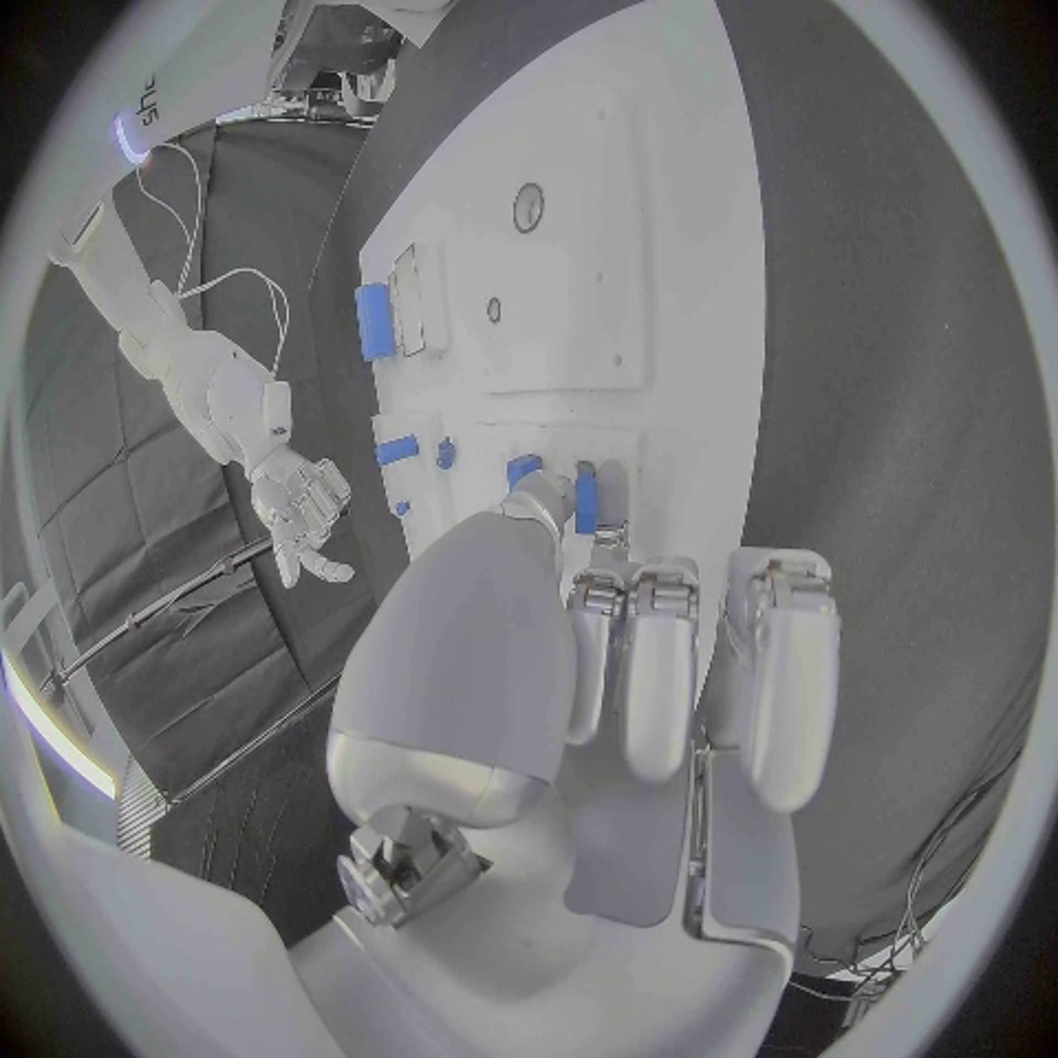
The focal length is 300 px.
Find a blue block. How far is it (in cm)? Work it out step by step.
Location: (373, 303)
Edge pixels: (370, 285), (379, 357)
Size in pixels = sqrt((379 - 370)**2 + (357 - 285)**2) = 73 px
Physical size ~ 6.0 cm
Depth = focal length * physical size / size in pixels = 300 * 6.0 / 73 = 24.7 cm
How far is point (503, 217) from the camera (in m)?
0.133
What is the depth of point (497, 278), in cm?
14.9
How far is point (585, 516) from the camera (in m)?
0.137
